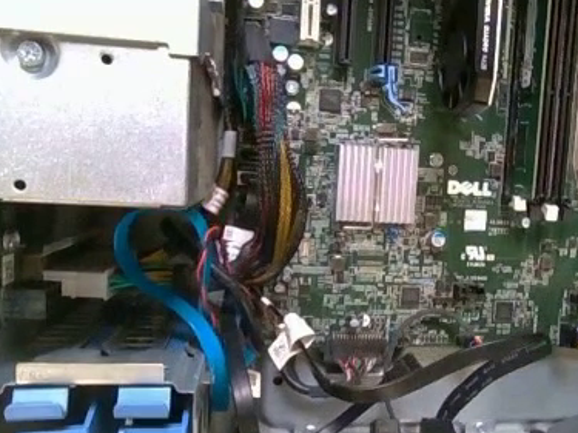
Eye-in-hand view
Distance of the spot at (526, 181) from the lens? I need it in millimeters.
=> ~313 mm
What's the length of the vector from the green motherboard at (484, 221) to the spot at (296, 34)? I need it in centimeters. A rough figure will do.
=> ~15 cm
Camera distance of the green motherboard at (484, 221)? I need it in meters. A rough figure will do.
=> ~0.34 m
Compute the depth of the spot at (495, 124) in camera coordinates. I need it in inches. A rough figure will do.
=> ~13 in
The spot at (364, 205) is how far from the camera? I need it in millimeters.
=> ~327 mm
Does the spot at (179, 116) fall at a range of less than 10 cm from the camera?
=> no
